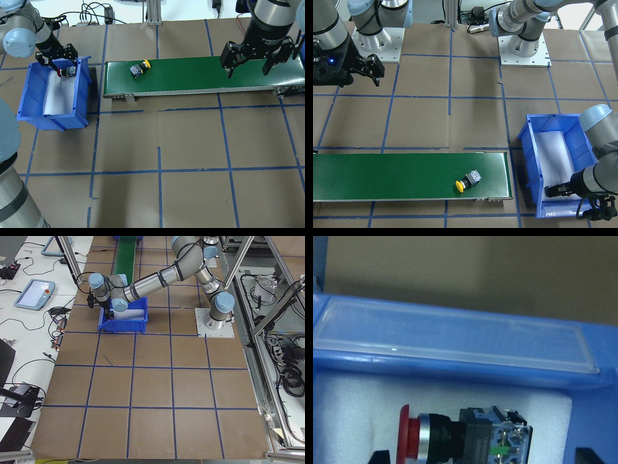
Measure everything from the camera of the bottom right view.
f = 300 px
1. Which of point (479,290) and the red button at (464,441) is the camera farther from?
Point (479,290).
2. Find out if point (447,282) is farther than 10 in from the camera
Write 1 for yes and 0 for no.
0
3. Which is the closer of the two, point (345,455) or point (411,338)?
Point (411,338).
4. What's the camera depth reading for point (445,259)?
8.4 in.
